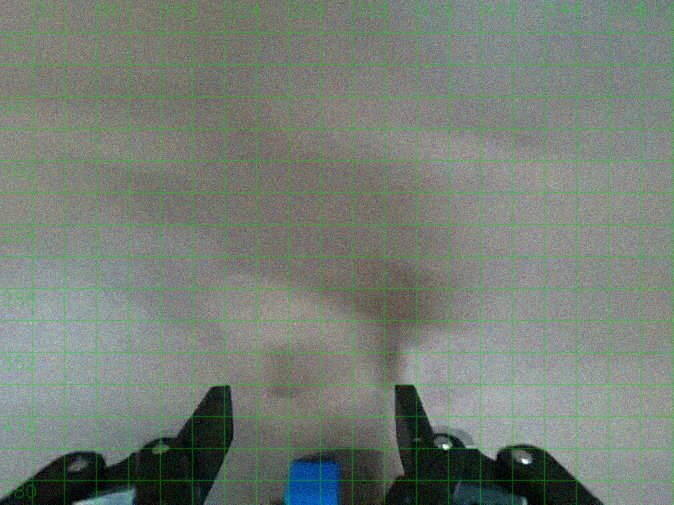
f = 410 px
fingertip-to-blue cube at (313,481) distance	3cm
